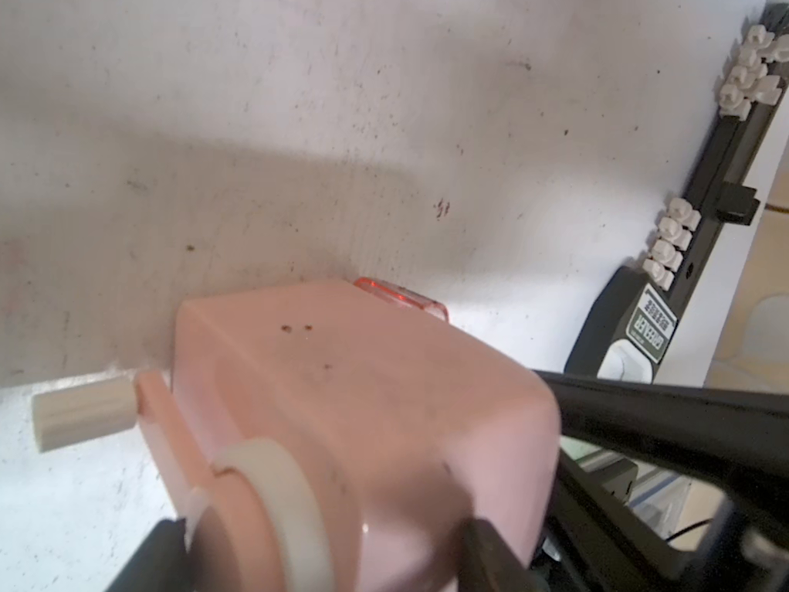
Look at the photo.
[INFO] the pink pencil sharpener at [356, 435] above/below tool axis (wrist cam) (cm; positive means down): -2.1
